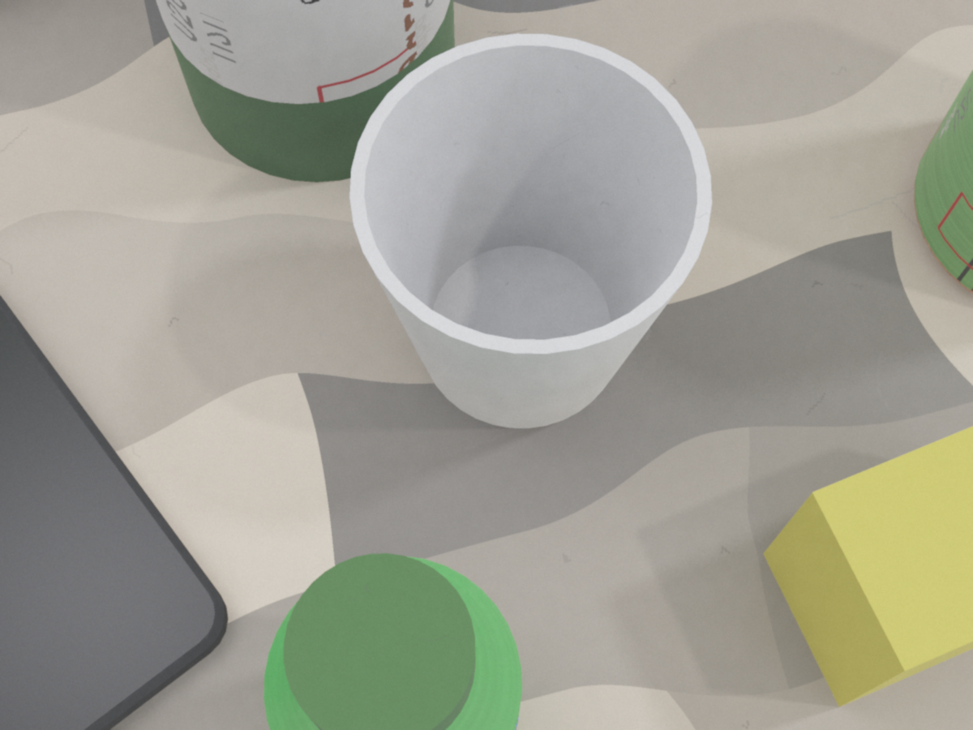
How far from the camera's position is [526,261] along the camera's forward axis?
1.201ft

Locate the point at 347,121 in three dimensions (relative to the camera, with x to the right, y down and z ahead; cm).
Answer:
(-3.6, -6.2, 35.3)

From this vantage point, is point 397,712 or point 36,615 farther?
point 36,615

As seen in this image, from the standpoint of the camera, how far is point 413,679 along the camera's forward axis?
21.3 centimetres

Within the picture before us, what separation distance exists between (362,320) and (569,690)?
0.110m

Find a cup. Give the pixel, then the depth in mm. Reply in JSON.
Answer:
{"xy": [529, 218], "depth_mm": 357}

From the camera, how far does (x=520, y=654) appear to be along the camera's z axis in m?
0.332

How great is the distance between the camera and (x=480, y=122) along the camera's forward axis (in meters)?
0.321

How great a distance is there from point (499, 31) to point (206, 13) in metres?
0.108

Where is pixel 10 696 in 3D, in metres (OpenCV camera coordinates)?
(-0.111, 0.077, 0.320)

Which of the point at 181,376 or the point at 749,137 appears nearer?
the point at 181,376

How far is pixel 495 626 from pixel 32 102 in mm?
227

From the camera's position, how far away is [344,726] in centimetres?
21.0

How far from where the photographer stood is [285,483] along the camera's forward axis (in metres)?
0.348

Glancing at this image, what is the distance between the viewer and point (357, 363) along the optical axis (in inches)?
14.16

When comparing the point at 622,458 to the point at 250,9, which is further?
the point at 622,458

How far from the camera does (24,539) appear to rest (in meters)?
0.334
